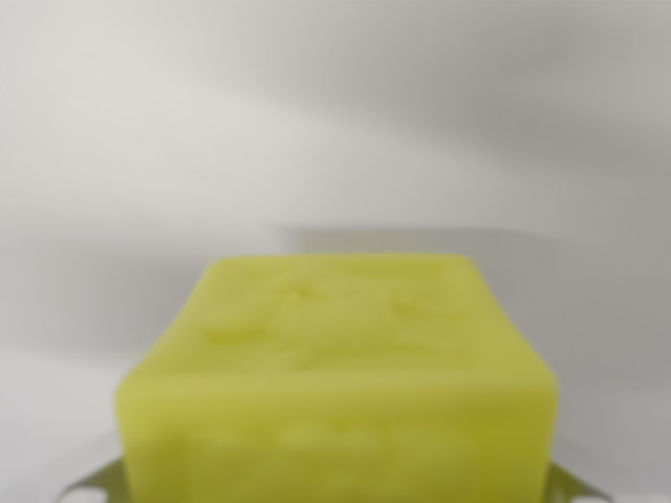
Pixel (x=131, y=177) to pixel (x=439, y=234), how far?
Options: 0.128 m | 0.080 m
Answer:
0.080 m
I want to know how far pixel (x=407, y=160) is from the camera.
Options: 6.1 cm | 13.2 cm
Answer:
13.2 cm
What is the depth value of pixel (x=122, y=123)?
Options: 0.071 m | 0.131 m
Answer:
0.131 m
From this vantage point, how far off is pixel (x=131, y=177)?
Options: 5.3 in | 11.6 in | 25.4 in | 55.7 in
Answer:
5.3 in
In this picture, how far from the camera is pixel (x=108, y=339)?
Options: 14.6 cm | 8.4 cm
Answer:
14.6 cm
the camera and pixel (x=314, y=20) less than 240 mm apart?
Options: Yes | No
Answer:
Yes
